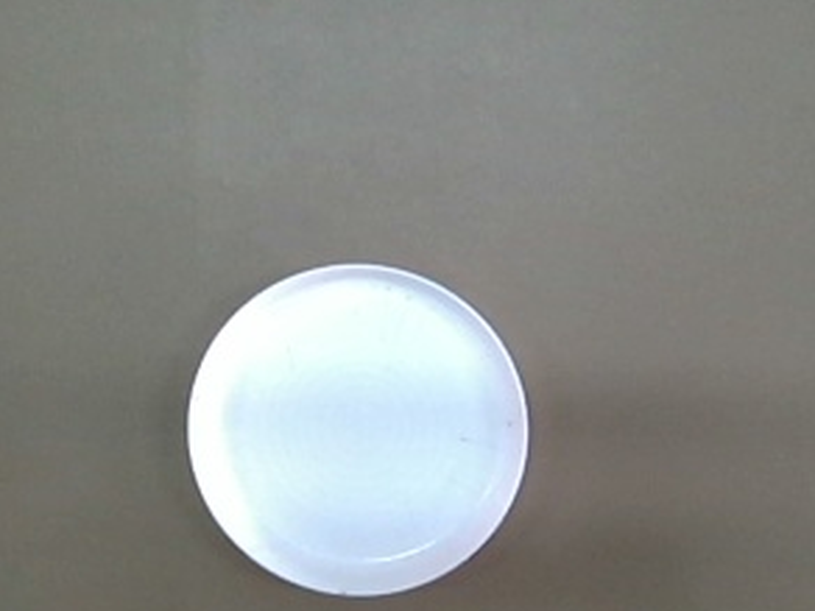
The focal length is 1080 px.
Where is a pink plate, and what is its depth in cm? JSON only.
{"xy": [358, 428], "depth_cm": 60.6}
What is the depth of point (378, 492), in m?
0.61
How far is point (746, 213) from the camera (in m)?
0.59
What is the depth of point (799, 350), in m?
0.60
